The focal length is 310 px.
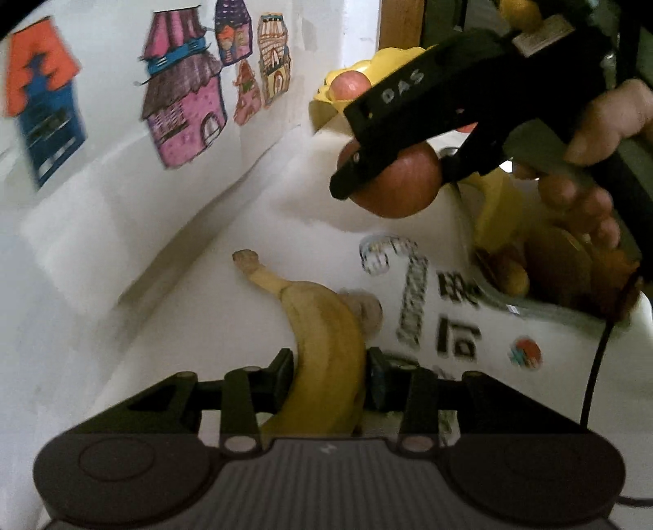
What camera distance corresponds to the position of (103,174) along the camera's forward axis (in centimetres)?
11.7

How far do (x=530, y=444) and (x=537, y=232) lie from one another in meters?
0.223

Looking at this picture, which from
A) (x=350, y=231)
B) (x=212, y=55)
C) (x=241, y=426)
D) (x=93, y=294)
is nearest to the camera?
(x=241, y=426)

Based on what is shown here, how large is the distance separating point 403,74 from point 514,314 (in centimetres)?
18.2

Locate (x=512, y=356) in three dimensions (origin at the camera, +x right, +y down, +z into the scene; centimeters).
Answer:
(12.5, 5.0, 17.4)

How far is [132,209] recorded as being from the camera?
139mm

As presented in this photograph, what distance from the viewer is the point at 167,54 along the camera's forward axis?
0.122 metres

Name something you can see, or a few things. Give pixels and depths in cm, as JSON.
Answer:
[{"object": "banana", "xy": [323, 358], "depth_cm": 13.1}]

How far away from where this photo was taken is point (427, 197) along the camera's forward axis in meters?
0.173

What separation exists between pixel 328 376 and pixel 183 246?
0.147 metres

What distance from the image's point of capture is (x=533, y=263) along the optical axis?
0.211 meters

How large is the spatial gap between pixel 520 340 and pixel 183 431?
21.1 cm

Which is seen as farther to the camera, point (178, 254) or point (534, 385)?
point (178, 254)

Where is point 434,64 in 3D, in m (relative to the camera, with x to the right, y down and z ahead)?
(0.043, -0.088, 0.093)

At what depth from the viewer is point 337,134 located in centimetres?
40.7

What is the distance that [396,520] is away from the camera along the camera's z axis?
37mm

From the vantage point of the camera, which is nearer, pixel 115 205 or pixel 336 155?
pixel 115 205

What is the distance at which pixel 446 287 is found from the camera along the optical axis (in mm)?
214
